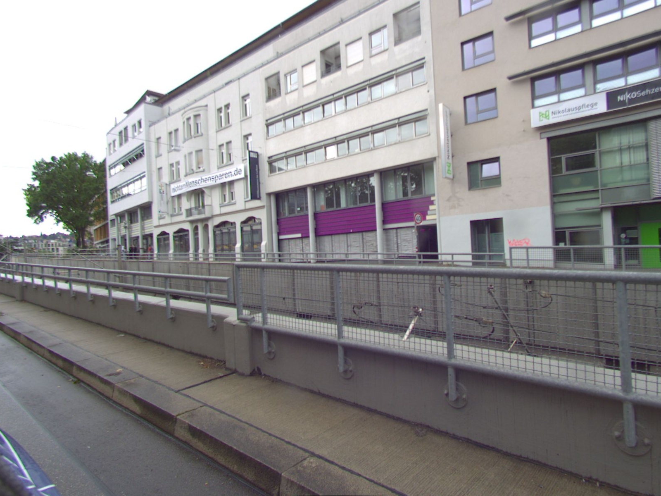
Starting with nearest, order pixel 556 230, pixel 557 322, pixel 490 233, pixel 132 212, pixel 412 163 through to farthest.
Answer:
pixel 557 322 → pixel 556 230 → pixel 490 233 → pixel 412 163 → pixel 132 212

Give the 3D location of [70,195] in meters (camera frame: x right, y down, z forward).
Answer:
(-44.16, -8.73, 71.24)

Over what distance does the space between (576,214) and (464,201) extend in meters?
5.53

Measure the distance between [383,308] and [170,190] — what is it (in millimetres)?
38697

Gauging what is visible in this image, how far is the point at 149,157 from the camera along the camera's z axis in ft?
160

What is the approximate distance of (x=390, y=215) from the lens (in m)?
27.3

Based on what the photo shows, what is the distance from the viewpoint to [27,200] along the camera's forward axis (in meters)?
79.9

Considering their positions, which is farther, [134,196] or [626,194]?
[134,196]

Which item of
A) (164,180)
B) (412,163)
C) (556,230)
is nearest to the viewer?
(556,230)

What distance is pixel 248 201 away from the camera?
36.4 m

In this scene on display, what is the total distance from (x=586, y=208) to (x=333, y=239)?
656 inches

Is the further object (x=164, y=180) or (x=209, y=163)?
(x=164, y=180)

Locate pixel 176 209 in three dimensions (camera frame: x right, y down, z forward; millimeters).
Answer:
(-16669, -4035, 44990)

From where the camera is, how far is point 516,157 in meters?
21.3

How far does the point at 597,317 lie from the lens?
355 inches

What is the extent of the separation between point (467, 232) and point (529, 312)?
44.7ft

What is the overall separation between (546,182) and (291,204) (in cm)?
2150

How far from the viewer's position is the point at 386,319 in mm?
12811

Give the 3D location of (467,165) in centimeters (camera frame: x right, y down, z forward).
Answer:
(777, -453, 2308)

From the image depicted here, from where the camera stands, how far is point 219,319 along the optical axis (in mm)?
19301

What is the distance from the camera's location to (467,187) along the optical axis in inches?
906

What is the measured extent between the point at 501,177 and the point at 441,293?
42.0ft

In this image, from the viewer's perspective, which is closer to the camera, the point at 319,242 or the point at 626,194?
the point at 626,194
